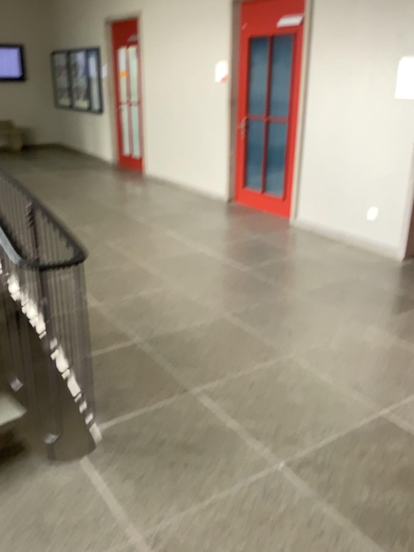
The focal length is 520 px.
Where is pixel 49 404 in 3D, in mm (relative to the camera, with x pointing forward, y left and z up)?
(2366, 706, -574)

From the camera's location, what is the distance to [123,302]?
3912mm

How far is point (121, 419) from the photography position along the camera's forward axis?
2.60 meters

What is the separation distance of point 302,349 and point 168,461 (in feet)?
4.24

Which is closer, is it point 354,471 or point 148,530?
point 148,530

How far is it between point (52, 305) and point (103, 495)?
110cm

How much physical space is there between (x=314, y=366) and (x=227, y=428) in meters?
0.81

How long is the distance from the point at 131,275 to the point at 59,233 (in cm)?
170

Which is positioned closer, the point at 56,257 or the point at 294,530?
the point at 294,530

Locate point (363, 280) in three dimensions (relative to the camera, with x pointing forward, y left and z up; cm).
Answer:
(435, -130, -4)

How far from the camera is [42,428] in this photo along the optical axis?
2.26m

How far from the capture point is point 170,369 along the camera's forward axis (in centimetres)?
304

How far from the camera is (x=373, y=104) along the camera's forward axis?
4664 millimetres

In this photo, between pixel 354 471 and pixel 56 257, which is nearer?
pixel 354 471

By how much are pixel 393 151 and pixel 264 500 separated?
3.51m

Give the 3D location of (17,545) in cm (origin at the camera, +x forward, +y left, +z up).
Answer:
(190, 68, -96)

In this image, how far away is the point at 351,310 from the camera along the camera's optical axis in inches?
151

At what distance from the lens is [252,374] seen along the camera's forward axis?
3.01 metres

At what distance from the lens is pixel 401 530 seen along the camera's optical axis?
197cm

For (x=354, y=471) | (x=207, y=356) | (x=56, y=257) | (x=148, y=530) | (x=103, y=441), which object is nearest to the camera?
(x=148, y=530)

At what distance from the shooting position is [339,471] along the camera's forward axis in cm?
228

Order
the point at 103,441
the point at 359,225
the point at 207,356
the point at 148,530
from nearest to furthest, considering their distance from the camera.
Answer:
the point at 148,530 < the point at 103,441 < the point at 207,356 < the point at 359,225

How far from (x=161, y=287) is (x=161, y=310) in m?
0.42
